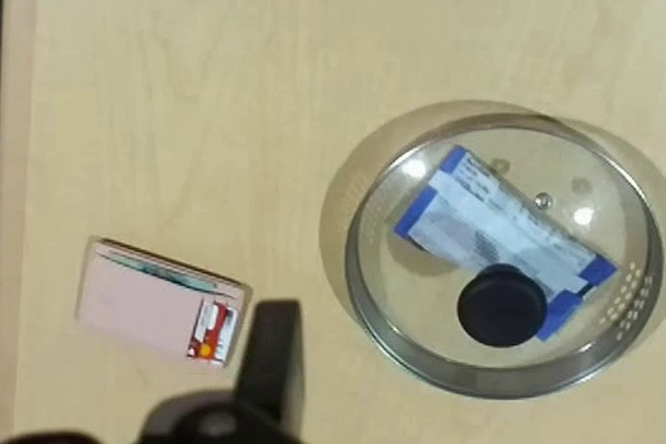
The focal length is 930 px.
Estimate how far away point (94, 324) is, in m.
0.678
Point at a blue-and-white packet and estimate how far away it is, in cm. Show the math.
Pixel: (501, 225)
Edges: (422, 184), (576, 306)
Size in the image = √((576 − 422)² + (306 − 184)²) = 196 px
True size ≈ 13.5 cm
Depth = focal length × true size ÷ size in the image = 930 × 13.5 ÷ 196 = 64.1 cm
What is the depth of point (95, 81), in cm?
59.9
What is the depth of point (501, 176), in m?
0.601
